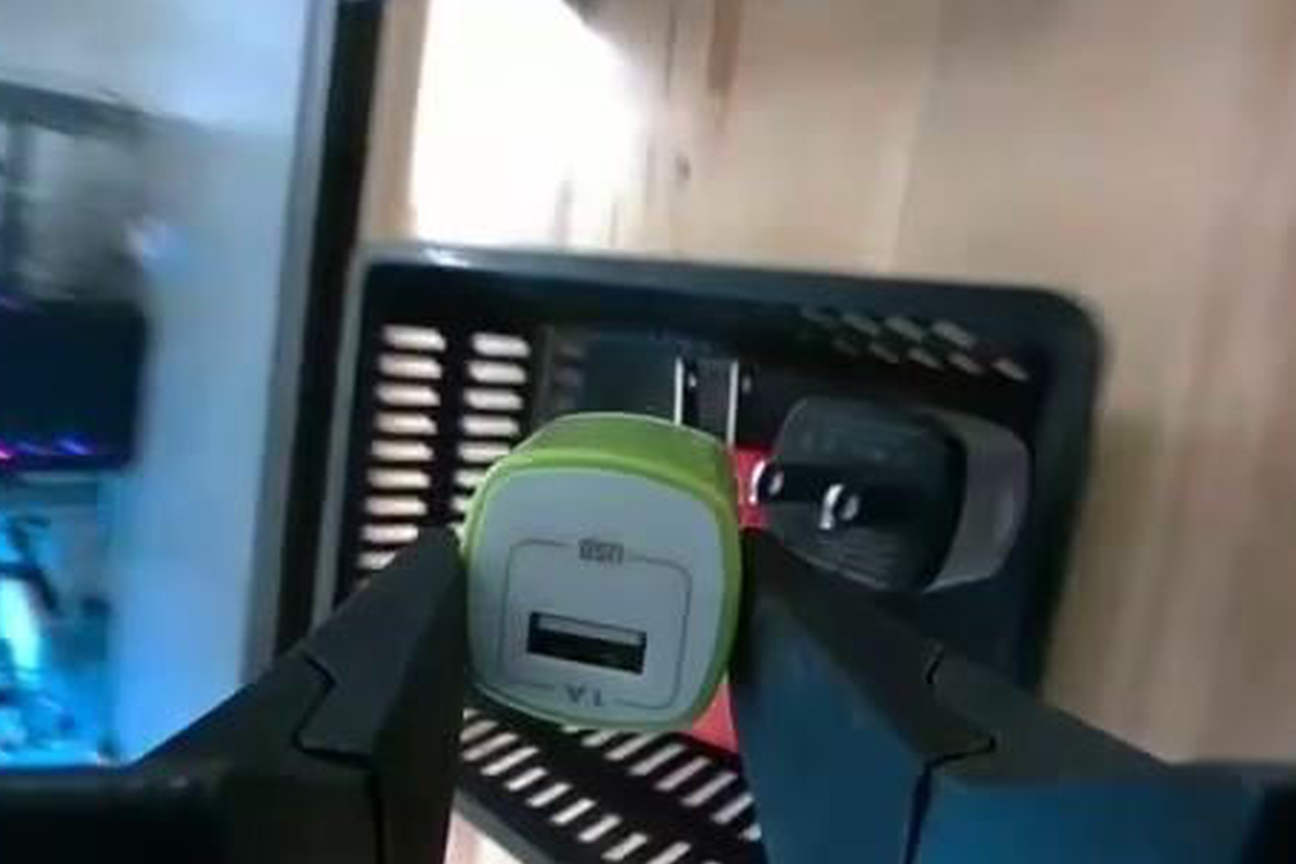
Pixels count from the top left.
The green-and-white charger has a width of 1.1 inches.
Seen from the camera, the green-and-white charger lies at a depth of 3.7 inches.
